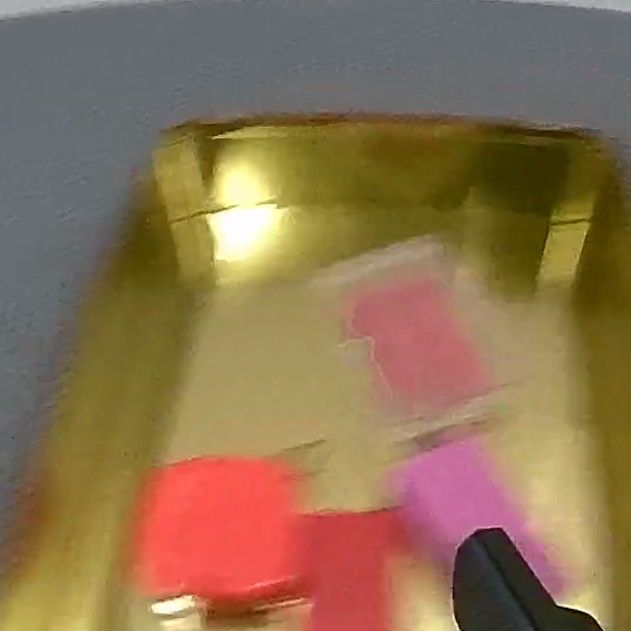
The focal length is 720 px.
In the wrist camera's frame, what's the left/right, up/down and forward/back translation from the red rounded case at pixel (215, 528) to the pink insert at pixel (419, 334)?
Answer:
6.5 centimeters right; 5.4 centimeters up; 3.1 centimeters forward
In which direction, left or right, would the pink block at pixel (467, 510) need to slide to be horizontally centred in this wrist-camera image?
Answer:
Left
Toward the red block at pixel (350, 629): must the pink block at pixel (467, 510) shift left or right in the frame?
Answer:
Left
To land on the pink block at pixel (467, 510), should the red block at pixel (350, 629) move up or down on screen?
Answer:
Up
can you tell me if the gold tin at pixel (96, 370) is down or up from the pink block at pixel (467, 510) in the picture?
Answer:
Up
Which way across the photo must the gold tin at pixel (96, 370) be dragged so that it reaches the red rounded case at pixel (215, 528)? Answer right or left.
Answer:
Right
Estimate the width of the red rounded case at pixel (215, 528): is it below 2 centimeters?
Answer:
No
